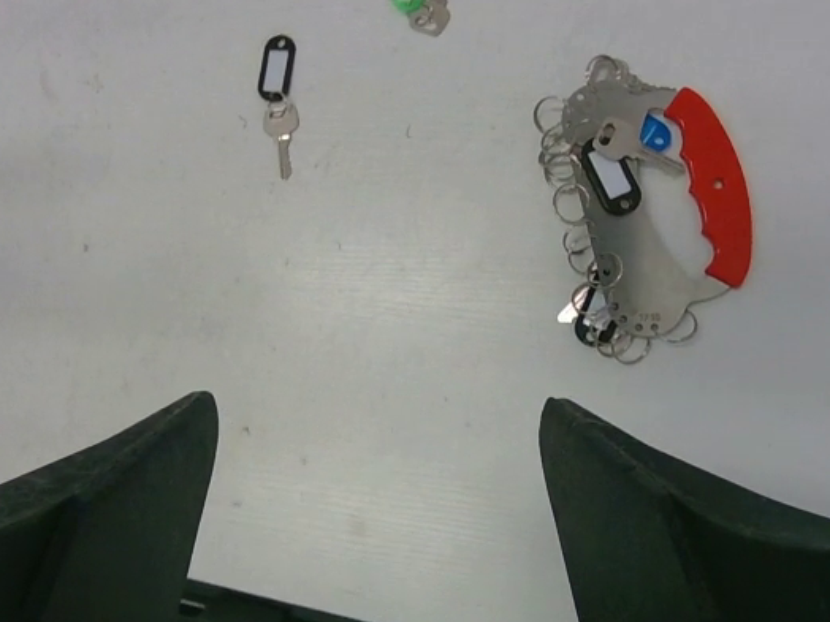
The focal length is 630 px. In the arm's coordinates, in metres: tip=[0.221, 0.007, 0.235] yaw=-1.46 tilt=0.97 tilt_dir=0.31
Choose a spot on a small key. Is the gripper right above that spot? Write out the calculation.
Small key: at (618, 141)
Where the gripper would land: (490, 391)
Gap right in the picture ≈ 0.077 m
Gap up in the picture ≈ 0.148 m
Picture right, in the arm's axes = (cos(yaw), sin(yaw)) = (cos(-1.46), sin(-1.46)) = (0.111, -0.994)
Picture up, in the arm's axes = (-sin(yaw), cos(yaw)) = (0.994, 0.111)
Move = gap right * picture right + gap up * picture up = 0.077 * (0.111, -0.994) + 0.148 * (0.994, 0.111) = (0.156, -0.060) m
Target = tip + move = (0.221, 0.007) + (0.156, -0.060) = (0.377, -0.053) m
Length of the move = sqrt(0.156^2 + (-0.060)^2) = 0.167 m
Lined up (within 0.02 m)? 0.167 >= 0.02, so no
